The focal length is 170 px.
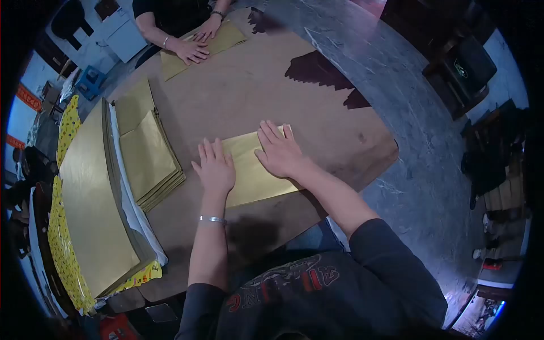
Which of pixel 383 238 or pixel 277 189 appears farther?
pixel 277 189

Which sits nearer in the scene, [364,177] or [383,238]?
[383,238]

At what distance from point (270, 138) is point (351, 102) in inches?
10.86

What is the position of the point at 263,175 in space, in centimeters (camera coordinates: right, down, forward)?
(-2.0, 1.1, 41.9)

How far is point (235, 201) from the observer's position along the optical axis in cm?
40.9

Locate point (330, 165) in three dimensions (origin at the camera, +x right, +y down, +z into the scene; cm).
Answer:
(15.1, -1.4, 42.9)

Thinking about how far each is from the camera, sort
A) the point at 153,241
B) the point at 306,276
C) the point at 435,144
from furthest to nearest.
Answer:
the point at 435,144
the point at 153,241
the point at 306,276

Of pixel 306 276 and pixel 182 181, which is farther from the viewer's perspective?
pixel 182 181

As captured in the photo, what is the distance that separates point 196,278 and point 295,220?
0.265 m

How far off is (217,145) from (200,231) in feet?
0.730

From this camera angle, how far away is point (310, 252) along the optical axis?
0.422m

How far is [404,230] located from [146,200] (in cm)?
131.3

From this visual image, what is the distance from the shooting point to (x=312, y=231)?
42.4cm

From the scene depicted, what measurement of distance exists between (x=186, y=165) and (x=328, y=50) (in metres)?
1.408

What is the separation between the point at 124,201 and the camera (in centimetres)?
34.5

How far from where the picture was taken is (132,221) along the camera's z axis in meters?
0.341

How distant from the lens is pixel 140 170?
40.0 cm

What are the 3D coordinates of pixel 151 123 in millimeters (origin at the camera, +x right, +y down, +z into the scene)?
(-378, -149, 438)

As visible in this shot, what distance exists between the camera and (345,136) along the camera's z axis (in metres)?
0.442

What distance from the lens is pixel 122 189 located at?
367 mm

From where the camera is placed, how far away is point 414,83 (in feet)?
3.423

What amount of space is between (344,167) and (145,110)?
66.0 cm

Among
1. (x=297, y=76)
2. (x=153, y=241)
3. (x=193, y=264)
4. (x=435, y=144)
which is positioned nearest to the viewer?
(x=193, y=264)
